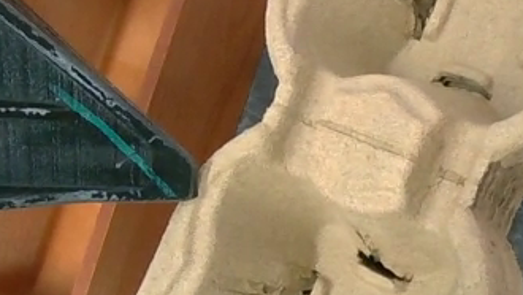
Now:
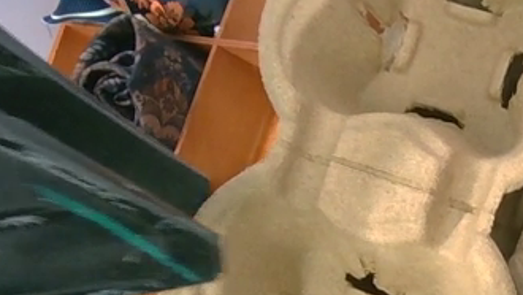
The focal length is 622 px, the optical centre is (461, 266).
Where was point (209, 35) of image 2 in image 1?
out of view
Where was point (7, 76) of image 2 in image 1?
out of view
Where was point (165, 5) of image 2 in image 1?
out of view
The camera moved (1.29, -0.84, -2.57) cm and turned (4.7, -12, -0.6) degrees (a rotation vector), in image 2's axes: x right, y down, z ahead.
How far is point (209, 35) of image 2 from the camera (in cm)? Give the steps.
Same point in image 1: out of view, so can't triangulate
Estimated depth ≈ 33.5 cm
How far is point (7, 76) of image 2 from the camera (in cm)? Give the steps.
Same point in image 1: out of view, so can't triangulate
Estimated depth ≈ 15.1 cm
